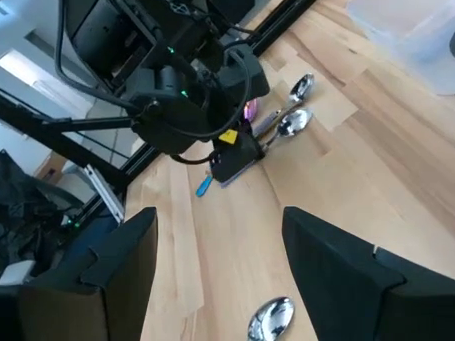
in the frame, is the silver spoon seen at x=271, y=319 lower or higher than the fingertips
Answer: lower
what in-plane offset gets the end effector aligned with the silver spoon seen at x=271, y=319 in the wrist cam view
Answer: right 6.3 cm / down 19.2 cm
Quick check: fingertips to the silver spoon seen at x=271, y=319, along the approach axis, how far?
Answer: about 14.0 cm
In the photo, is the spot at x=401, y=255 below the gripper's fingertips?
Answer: yes
